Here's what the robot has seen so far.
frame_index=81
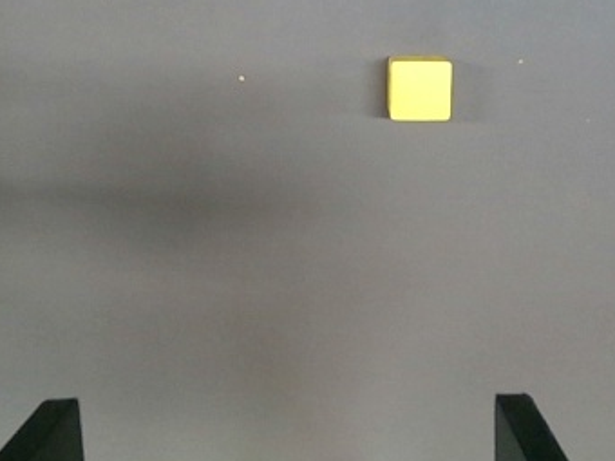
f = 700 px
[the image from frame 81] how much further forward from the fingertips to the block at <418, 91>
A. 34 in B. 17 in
B.

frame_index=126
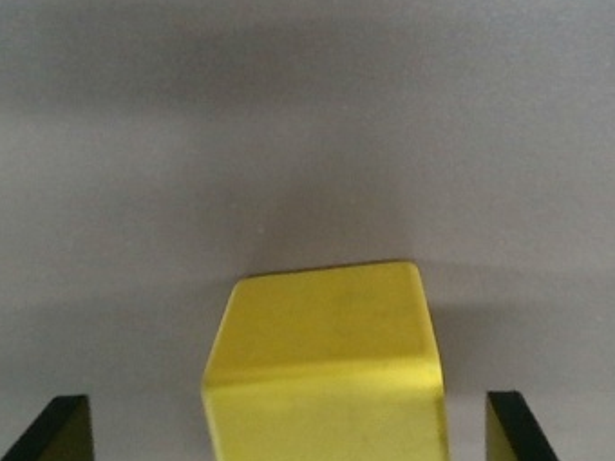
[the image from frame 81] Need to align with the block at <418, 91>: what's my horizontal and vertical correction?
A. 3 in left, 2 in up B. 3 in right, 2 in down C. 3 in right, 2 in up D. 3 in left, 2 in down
C.

